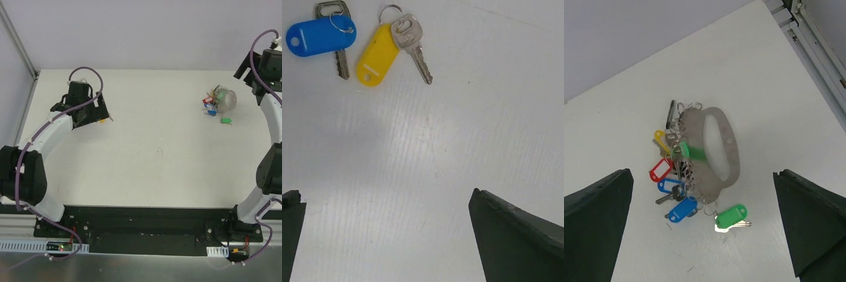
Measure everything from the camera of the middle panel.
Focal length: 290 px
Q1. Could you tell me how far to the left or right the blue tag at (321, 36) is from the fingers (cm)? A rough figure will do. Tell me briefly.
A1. Something like 5 cm to the left.

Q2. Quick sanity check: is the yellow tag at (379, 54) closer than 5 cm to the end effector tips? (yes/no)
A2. No

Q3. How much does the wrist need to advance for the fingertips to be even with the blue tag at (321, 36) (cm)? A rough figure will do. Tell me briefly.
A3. Looks like 11 cm.

